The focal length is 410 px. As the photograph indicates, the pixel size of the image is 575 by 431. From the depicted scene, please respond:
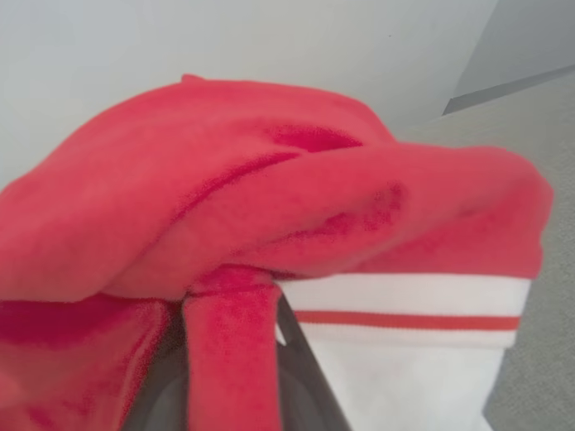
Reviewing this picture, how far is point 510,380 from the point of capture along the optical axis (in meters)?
0.24

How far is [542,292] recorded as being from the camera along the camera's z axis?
28.0cm

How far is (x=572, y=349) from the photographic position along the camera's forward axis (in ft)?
0.84

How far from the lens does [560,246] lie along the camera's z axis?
0.31 m

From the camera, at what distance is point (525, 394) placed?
238mm
